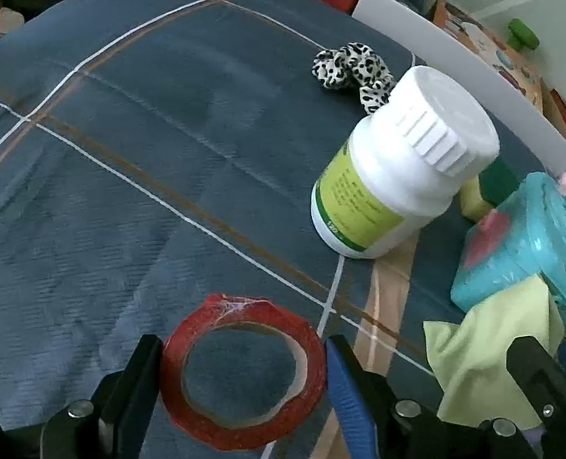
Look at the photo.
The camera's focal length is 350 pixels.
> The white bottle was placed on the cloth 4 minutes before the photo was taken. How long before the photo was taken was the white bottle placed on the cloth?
The white bottle was placed on the cloth 4 minutes before the photo was taken.
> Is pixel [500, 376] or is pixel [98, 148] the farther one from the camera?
pixel [98, 148]
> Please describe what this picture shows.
The picture shows a red ring-shaped roll near black gripper fingers on a dark blue checked cloth, with a white bottle bearing a green label, a spotted fabric item, a teal object and other small items nearby.
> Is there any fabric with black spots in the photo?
Yes, there is.
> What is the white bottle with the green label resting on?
A dark blue checked cloth.
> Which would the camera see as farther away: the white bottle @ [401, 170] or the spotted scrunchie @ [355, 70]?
the spotted scrunchie
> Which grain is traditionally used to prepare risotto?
Short-grain rice, such as Arborio.
